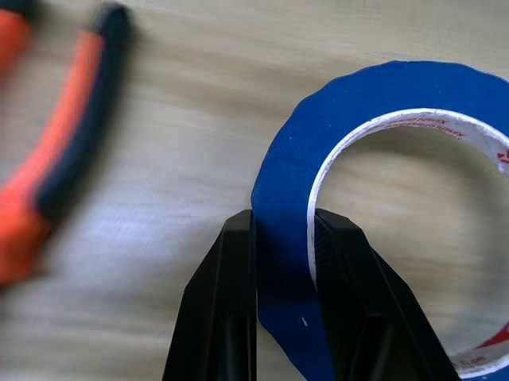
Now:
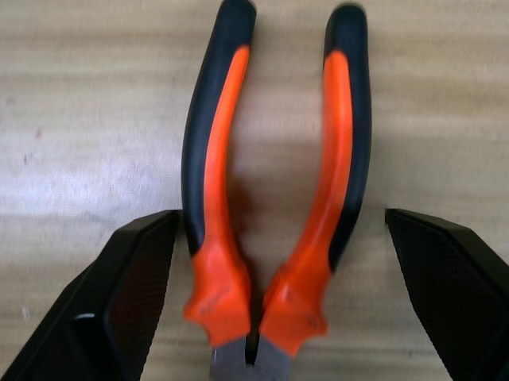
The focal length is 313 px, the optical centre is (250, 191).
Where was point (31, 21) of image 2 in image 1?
out of view
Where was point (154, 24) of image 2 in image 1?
out of view
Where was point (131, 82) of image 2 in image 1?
out of view
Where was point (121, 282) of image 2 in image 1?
on the gripper
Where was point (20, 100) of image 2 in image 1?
out of view
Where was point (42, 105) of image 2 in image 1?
out of view
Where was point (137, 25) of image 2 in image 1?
out of view
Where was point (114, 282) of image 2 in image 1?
on the gripper
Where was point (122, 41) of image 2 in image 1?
out of view
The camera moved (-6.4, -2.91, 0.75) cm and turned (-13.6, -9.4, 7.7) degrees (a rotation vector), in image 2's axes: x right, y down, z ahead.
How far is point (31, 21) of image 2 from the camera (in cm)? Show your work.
Match in image 1: out of view, so can't triangulate
Estimated depth ≈ 10.5 cm
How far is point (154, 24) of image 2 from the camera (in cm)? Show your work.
Match in image 1: out of view, so can't triangulate
Estimated depth ≈ 10.6 cm
